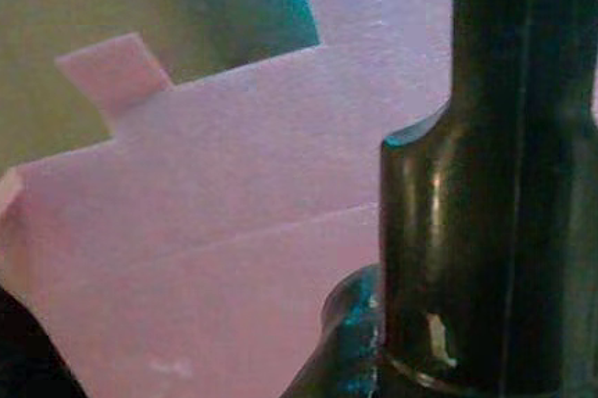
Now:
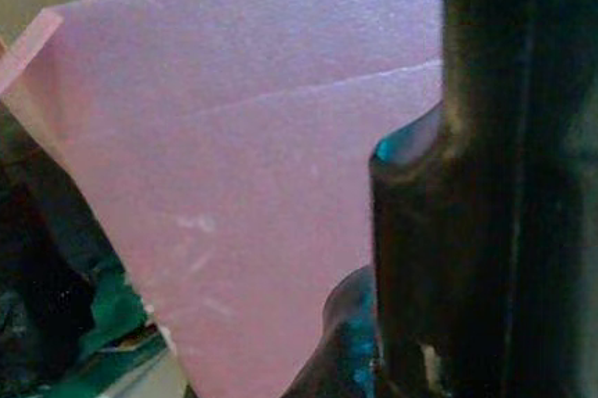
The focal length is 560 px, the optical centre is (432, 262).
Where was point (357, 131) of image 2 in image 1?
[338, 265]
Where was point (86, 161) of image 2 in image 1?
[56, 312]
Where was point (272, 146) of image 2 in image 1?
[250, 285]
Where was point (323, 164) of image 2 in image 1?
[305, 300]
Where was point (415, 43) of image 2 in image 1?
hidden
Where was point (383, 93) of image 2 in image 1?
[363, 226]
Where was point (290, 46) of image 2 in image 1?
[265, 187]
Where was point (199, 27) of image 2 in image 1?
[169, 174]
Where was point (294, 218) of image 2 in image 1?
[277, 356]
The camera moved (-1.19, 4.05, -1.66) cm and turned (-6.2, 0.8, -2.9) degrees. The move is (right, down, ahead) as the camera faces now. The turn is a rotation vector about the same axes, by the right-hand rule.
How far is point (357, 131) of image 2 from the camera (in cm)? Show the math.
Same point in image 1: (338, 265)
Lens distortion: small
With the camera's turn undone = (338, 265) rotated by (6.2, -0.8, 2.9) degrees = (331, 199)
Parallax in y = 199 − 131 = 68 px
Pixels from centre = 199 − 262 = -63 px
Depth = (focal length × move down − pixels from centre × move ahead) ÷ parallax = (560 × 4.05 − (-63) × (-1.66)) ÷ 68 = (2268 − 104.58) ÷ 68 = 2163.42 ÷ 68 = 31.8 cm
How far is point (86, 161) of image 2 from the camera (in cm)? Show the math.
Same point in image 1: (56, 312)
Lens distortion: small
With the camera's turn undone = (56, 312) rotated by (6.2, -0.8, 2.9) degrees = (45, 232)
Parallax in y = 232 − 161 = 71 px
Pixels from centre = 232 − 262 = -30 px
Depth = (focal length × move down − pixels from centre × move ahead) ÷ parallax = (560 × 4.05 − (-30) × (-1.66)) ÷ 71 = (2268 − 49.8) ÷ 71 = 2218.2 ÷ 71 = 31.2 cm
